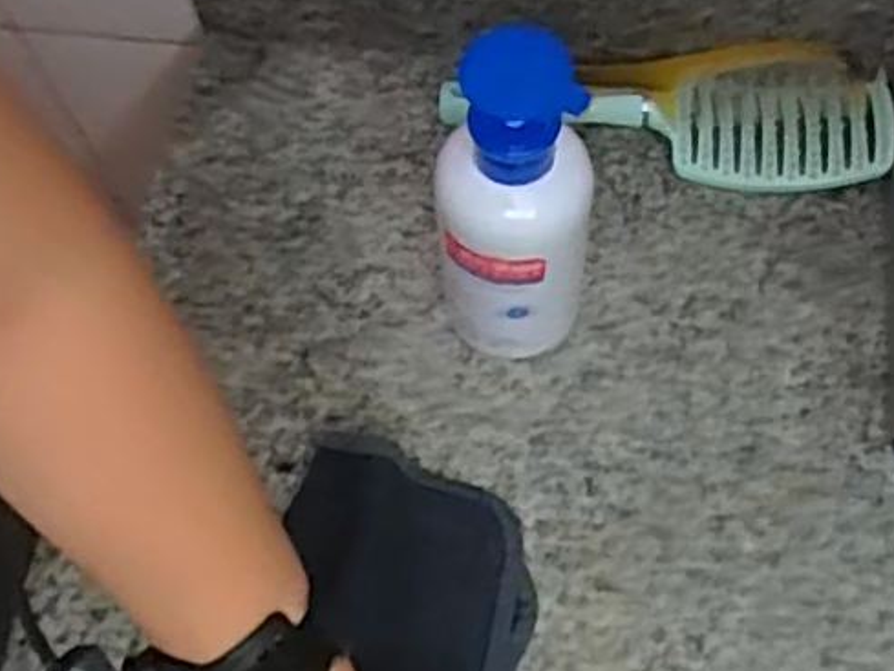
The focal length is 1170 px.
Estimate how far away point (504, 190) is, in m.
0.506
